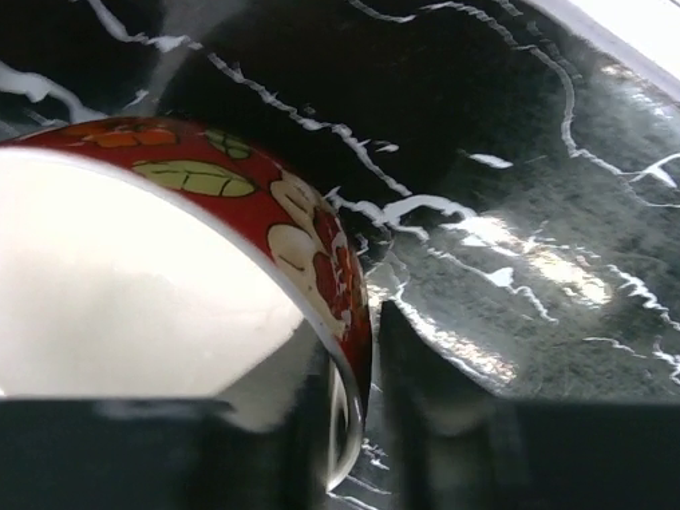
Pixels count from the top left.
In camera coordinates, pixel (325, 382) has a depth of 9.9 cm.
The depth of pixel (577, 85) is 12.1 cm.
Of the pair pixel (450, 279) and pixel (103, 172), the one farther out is pixel (450, 279).
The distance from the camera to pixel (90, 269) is 15.7 cm.
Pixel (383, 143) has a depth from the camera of 14.4 cm.
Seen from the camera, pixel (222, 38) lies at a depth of 13.9 cm.
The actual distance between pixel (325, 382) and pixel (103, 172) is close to 5.5 cm.
